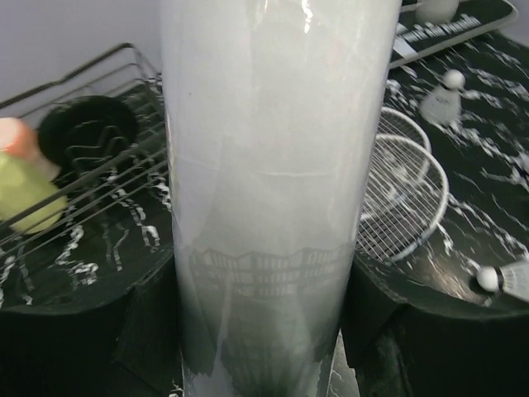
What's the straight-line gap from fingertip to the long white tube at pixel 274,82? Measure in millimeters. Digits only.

87

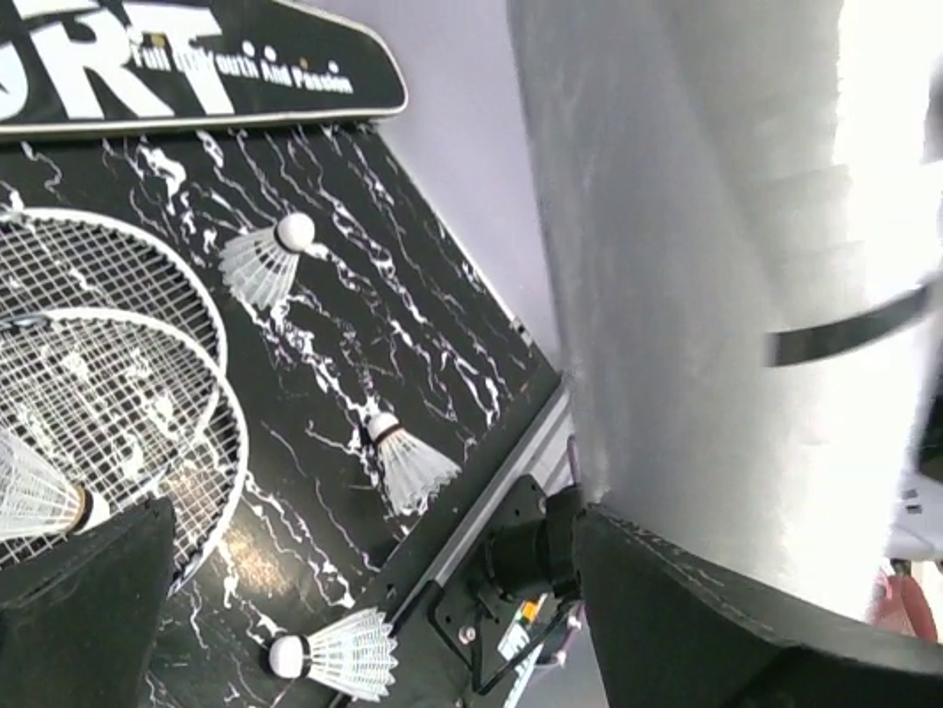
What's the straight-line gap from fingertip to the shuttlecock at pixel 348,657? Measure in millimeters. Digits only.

340

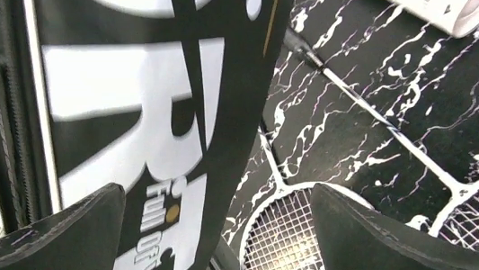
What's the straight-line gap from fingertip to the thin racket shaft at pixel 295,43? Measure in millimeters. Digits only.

404

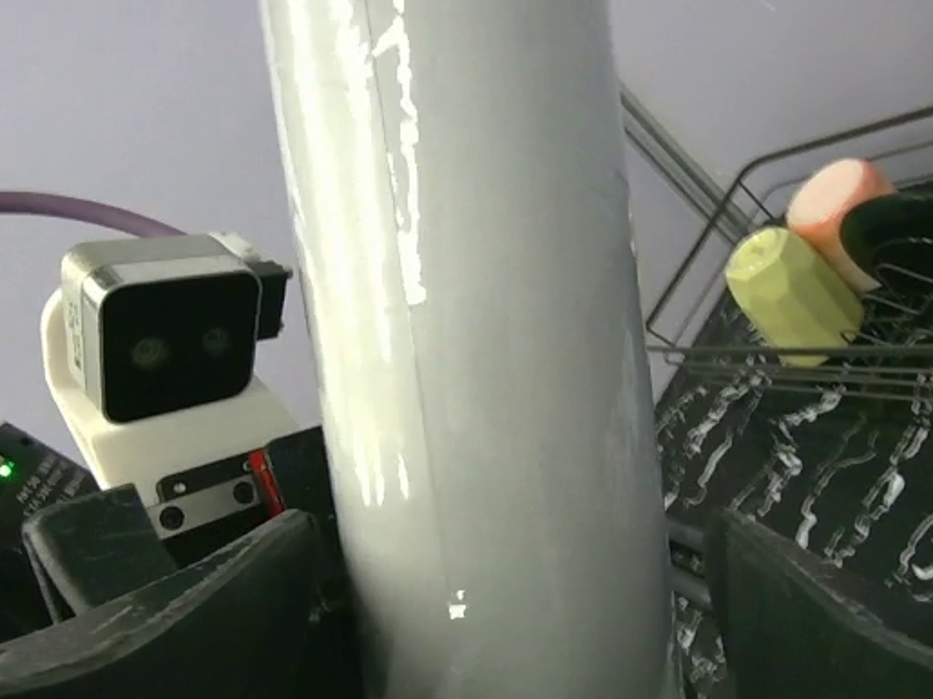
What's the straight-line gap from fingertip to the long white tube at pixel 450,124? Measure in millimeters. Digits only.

79

